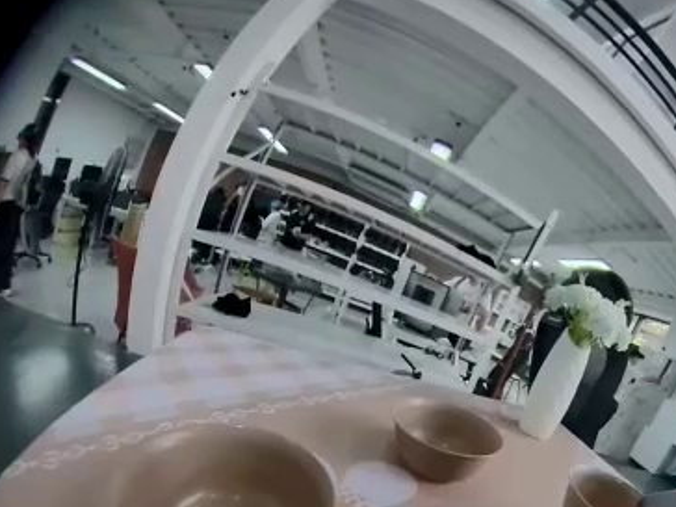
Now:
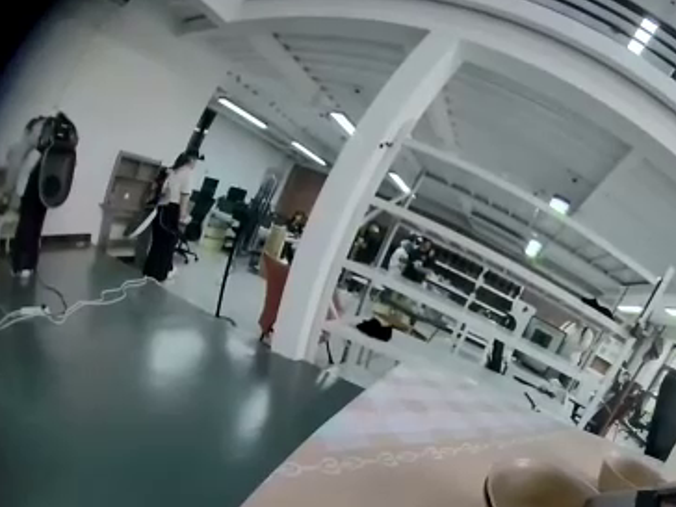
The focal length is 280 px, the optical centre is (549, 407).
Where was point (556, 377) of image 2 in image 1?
[444, 337]
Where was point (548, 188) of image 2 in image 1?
[429, 133]
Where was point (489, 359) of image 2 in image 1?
[369, 324]
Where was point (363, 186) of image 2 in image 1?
[213, 141]
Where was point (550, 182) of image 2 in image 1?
[431, 127]
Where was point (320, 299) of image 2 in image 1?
[171, 279]
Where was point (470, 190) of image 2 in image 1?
[336, 135]
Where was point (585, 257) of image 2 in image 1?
[465, 203]
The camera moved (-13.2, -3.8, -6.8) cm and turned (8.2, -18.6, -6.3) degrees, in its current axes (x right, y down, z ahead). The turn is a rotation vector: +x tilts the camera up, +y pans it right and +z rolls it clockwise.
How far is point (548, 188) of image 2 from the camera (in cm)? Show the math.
Match in image 1: (429, 133)
Lens distortion: too large to triangulate
Depth by eye: about 296.5 cm
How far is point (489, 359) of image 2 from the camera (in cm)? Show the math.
Match in image 1: (369, 324)
Lens distortion: too large to triangulate
Depth by eye: about 265.6 cm
